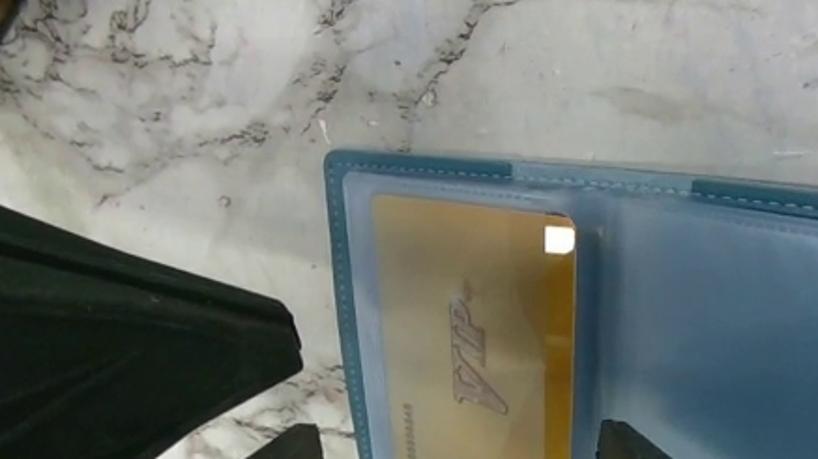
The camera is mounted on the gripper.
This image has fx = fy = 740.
With the camera held level facing south, which way from centre lies the card holder at column 768, row 328, east or west? West
If this photo were rotated a quarter turn clockwise, which part would the card holder at column 768, row 328 end up in, top or bottom? Bottom
